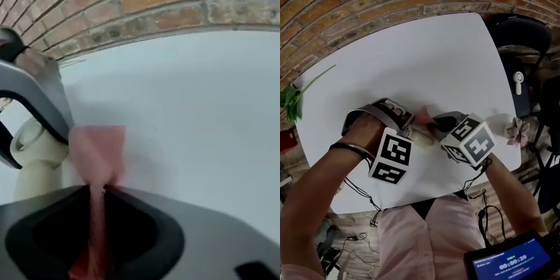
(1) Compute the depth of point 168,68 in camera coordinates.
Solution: 20.4cm
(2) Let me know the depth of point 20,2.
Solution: 22.2cm
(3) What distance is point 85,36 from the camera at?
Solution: 32.7cm
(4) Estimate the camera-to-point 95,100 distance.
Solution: 20.3cm
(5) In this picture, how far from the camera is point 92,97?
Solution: 21.2cm
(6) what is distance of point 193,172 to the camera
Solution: 11.2cm
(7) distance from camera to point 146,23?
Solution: 26.6cm
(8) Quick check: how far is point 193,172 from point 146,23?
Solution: 32.9cm
